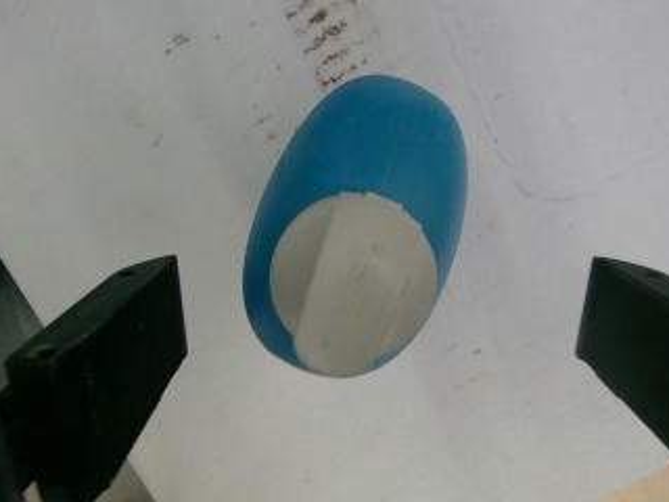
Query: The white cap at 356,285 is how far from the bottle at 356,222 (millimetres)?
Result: approximately 12 mm
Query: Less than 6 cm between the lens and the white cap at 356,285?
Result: no
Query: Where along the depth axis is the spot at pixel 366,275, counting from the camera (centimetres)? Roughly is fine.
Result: approximately 8 cm
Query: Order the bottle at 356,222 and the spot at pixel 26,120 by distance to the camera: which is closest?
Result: the bottle at 356,222
